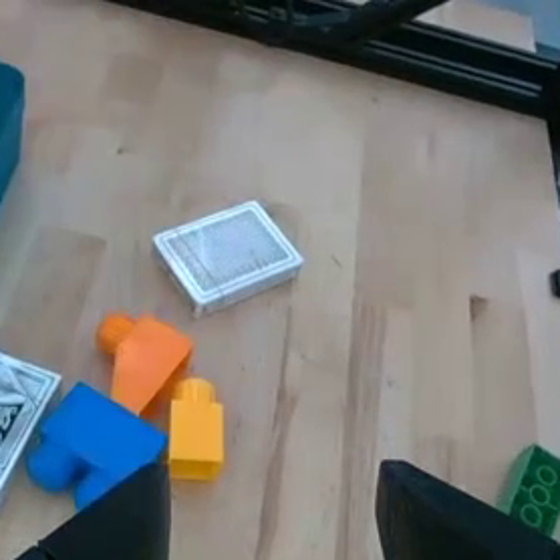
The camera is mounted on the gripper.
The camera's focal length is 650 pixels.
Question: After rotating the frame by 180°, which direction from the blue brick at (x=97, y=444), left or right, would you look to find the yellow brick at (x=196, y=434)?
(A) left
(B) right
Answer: A

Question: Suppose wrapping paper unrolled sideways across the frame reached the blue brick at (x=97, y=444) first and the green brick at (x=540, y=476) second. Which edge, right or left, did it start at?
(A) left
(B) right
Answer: A

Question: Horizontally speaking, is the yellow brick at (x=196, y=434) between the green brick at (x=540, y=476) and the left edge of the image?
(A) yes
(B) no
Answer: A

